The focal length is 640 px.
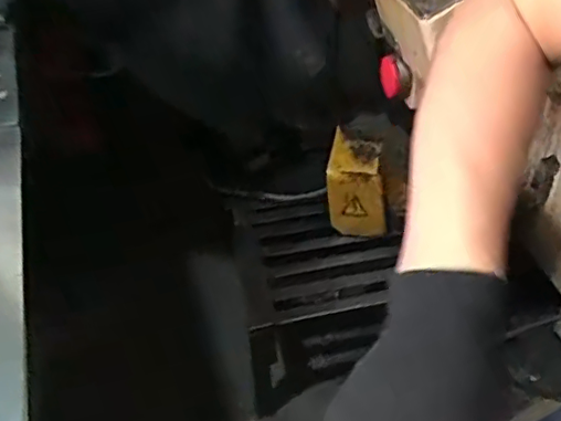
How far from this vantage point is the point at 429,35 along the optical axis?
30.55 inches

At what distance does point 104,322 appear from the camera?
45.39 inches

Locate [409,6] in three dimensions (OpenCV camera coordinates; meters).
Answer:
(0.160, -0.251, 0.792)

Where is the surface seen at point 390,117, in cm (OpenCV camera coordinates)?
(22.2, -18.5, 127.4)

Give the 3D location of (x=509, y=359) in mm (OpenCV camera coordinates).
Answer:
(103, 67, 271)

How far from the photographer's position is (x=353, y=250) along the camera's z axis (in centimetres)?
122.6

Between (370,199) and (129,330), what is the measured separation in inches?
19.25

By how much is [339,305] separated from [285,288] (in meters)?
0.103

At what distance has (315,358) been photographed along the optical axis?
123.9 centimetres

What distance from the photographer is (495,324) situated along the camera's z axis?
0.920 feet

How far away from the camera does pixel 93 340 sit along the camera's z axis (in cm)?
115.7

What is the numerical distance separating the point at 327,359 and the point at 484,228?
983 mm

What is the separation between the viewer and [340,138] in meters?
1.271

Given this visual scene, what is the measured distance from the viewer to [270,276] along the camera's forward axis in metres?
1.188

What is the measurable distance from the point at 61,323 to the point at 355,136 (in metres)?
0.629

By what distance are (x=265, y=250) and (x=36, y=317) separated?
399 mm

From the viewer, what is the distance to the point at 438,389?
275 millimetres
